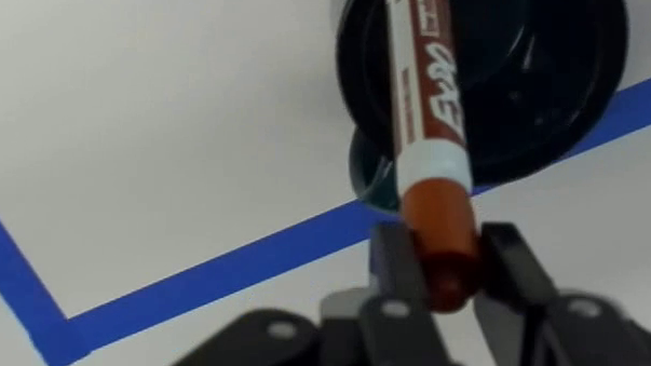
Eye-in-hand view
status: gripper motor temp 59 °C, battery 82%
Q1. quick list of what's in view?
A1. Expo marker, dark mug, blue tape, black gripper fingers

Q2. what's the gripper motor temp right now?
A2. The gripper motor is at 59 °C.

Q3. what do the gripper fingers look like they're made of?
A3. They look like black plastic or rubber, with small metallic-looking fasteners.

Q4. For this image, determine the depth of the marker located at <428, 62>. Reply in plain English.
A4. 8.5 in or so.

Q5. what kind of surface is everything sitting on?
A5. A plain white surface with blue strips marked across it.

